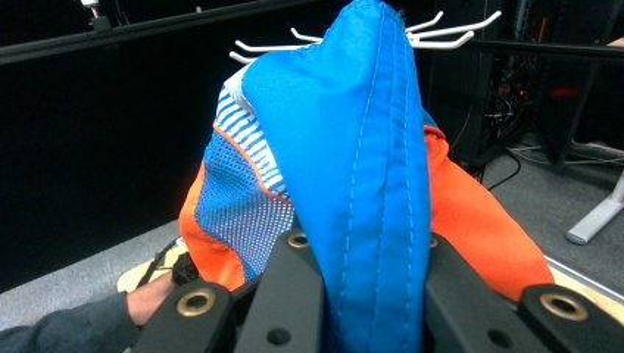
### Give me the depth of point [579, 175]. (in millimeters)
1720mm

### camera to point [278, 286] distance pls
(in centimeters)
6.4cm

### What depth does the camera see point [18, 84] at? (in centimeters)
102.9cm

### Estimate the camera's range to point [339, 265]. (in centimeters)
6.7cm

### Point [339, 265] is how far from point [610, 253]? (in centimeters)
171.7cm

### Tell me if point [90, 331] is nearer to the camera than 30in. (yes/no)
yes

